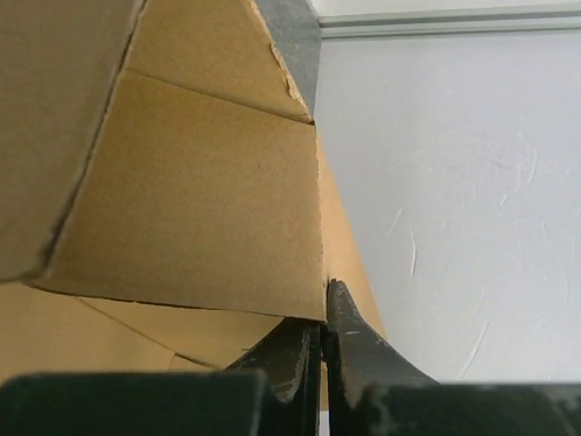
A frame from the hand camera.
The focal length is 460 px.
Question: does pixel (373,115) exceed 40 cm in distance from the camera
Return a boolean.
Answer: true

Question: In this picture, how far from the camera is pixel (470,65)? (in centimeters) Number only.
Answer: 67.3

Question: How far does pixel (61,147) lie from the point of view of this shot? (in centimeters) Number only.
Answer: 9.3

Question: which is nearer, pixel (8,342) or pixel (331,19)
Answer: pixel (8,342)

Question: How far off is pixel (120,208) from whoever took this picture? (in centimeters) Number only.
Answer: 9.9

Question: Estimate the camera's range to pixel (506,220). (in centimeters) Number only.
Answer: 62.2

